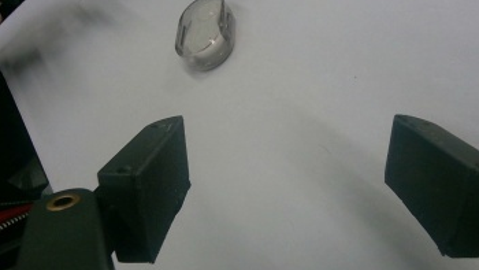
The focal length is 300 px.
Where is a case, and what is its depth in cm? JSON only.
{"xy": [204, 29], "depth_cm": 21.4}
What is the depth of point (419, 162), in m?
0.086
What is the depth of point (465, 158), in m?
0.073
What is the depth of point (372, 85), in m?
0.160
